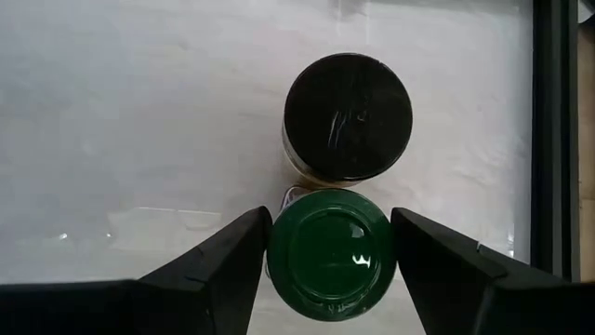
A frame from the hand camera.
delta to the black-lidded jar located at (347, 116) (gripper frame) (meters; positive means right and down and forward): 0.004, -0.037, 0.002
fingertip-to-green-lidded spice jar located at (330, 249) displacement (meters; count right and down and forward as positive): -0.002, 0.002, -0.016
